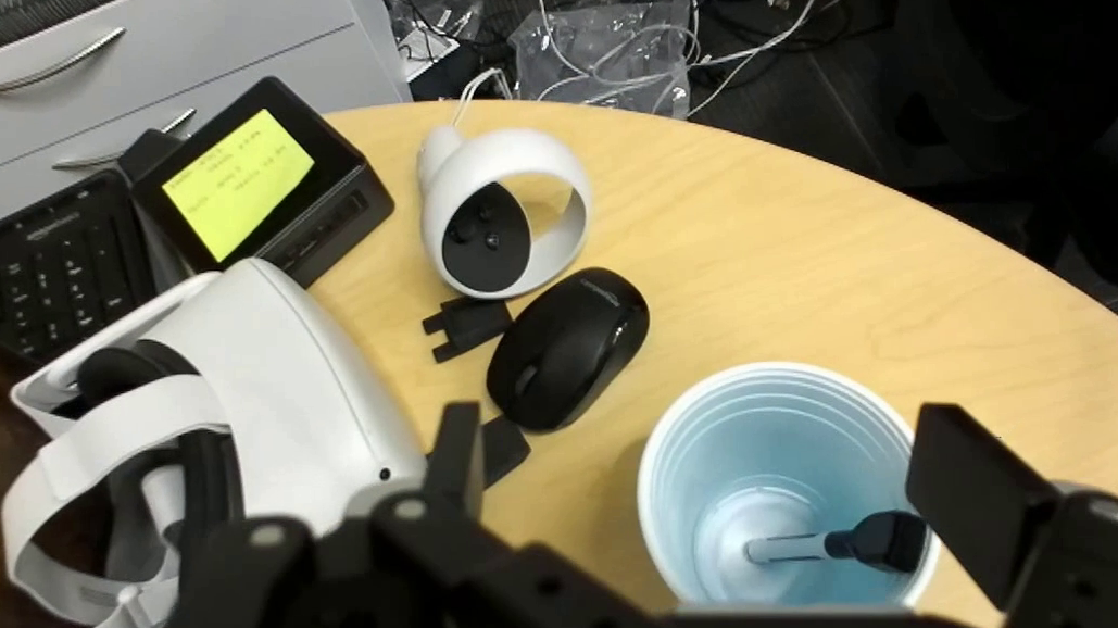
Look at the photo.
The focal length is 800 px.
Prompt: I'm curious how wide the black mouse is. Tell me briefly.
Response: 58 millimetres

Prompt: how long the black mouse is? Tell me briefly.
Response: Approximately 93 millimetres.

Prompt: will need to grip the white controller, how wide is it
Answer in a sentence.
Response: That'd be about 90 millimetres.

